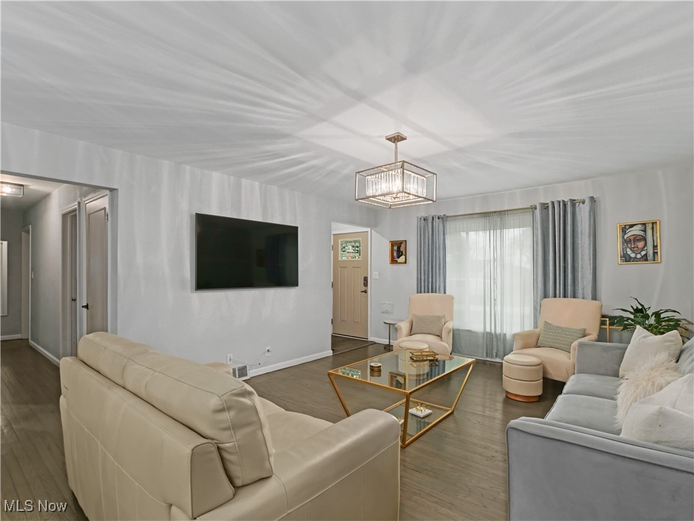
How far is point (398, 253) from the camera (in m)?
5.586
